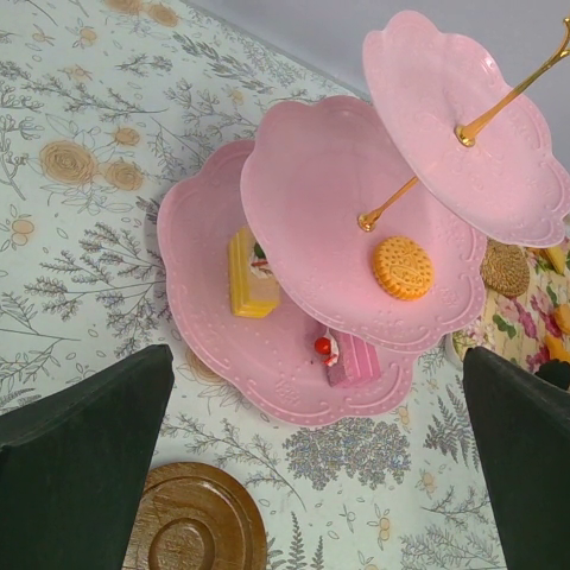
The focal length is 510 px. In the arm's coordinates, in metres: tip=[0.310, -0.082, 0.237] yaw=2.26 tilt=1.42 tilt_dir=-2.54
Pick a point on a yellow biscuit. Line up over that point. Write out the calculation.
Yellow biscuit: pixel (401, 264)
Spot straight below the gripper: (137, 475)
Gap right in the image ≈ 0.128 m
Gap up in the image ≈ 0.135 m
Image right, in the arm's axes = (cos(yaw), sin(yaw)) = (cos(2.26), sin(2.26)) = (-0.636, 0.772)
Image up, in the arm's axes = (-sin(yaw), cos(yaw)) = (-0.772, -0.636)
Move = gap right × image right + gap up × image up = 0.128 × (-0.636, 0.772) + 0.135 × (-0.772, -0.636) = (-0.186, 0.013) m
Target = tip + move = (0.310, -0.082) + (-0.186, 0.013) = (0.124, -0.069) m
Length of the move = √((-0.186)² + 0.013²) = 0.186 m
Lined up to begin with (within 0.02 m)? 0.186 ≥ 0.02, so no
